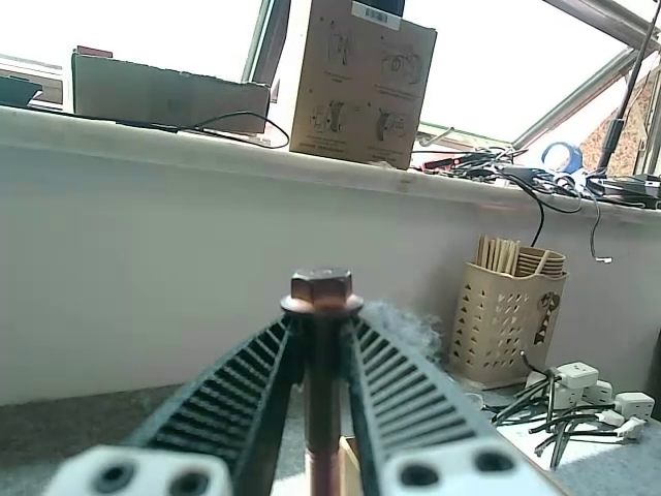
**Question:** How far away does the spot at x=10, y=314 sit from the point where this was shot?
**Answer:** Around 41.6 cm.

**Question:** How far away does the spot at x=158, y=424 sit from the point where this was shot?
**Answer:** Around 8.7 cm.

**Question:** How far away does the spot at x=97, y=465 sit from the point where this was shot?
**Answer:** Around 7.2 cm.

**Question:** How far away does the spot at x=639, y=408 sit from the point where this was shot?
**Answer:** Around 59.1 cm.

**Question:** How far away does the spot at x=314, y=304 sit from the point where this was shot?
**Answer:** Around 12.1 cm.

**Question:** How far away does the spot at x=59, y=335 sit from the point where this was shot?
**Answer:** Around 44.1 cm.

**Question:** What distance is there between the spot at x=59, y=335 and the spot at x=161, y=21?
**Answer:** Around 64.1 cm.

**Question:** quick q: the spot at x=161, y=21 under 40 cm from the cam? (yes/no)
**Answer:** No.

